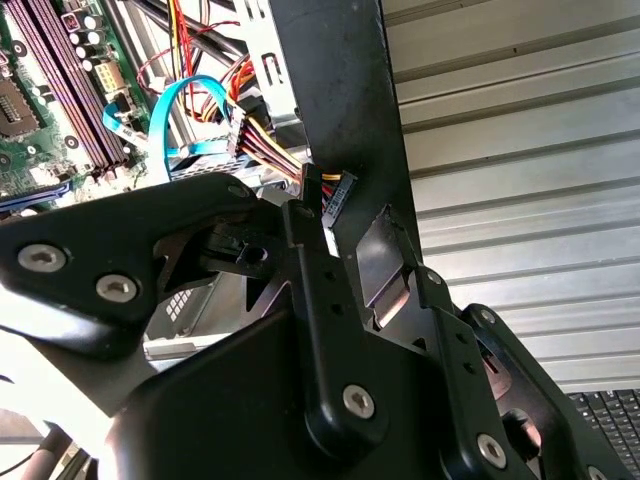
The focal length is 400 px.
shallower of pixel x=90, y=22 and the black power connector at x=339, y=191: The black power connector at x=339, y=191
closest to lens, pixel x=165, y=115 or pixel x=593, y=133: Pixel x=165, y=115
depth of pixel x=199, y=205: 9.5 centimeters
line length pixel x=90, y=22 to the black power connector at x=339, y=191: 24.7 centimeters
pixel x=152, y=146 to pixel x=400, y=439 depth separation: 8.2 centimeters
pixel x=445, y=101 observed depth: 30.2 centimeters
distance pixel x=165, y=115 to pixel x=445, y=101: 22.2 centimeters
